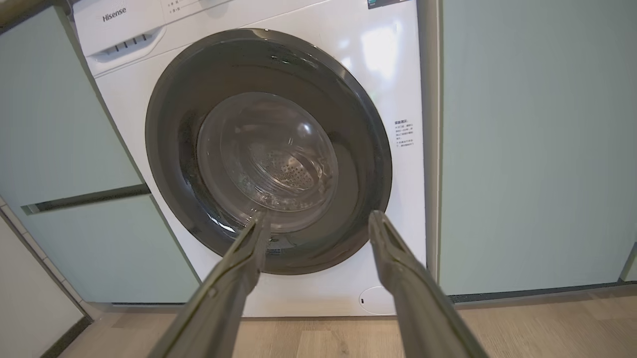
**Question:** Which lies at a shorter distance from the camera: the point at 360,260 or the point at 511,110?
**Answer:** The point at 511,110

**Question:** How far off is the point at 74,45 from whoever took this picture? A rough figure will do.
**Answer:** 452 mm

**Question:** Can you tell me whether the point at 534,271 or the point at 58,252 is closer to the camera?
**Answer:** The point at 534,271

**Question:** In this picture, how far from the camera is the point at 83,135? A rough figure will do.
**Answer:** 535 mm

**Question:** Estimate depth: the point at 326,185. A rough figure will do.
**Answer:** 506 mm

